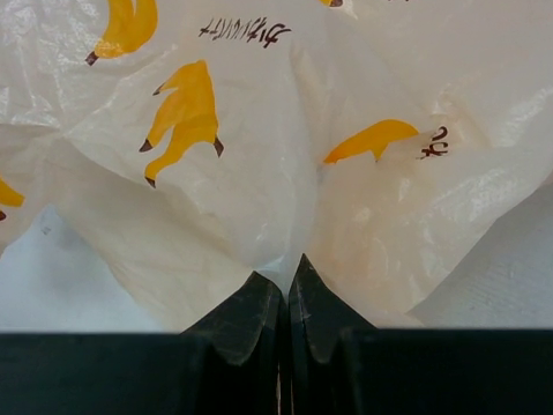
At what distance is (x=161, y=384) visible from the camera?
29 millimetres

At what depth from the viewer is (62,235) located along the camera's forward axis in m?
0.37

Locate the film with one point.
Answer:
[267,94]

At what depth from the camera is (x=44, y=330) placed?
0.36 m

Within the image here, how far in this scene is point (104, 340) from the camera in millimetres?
31

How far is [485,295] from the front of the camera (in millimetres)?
274

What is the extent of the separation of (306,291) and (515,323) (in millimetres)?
220

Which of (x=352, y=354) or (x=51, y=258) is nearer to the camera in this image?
(x=352, y=354)

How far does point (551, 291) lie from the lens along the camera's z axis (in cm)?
26.5

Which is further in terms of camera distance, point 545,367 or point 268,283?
point 268,283

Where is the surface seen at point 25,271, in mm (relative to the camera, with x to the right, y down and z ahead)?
(-211, 54, 378)

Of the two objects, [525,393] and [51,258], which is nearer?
[525,393]

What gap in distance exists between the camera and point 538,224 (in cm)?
27.5

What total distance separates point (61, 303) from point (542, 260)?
13.78 inches

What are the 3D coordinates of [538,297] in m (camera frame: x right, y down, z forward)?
(0.158, 0.055, 0.266)

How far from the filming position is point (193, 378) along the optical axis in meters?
0.03

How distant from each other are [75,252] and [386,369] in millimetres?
382
